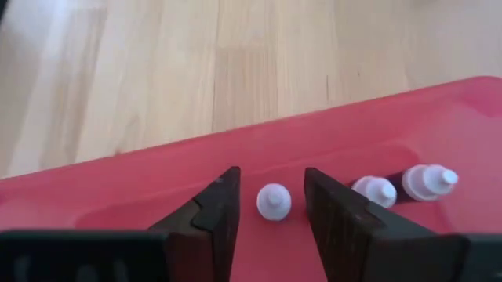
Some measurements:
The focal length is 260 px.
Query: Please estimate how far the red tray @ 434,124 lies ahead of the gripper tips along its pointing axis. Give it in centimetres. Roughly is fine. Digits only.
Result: 4
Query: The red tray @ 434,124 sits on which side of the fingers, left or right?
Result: right
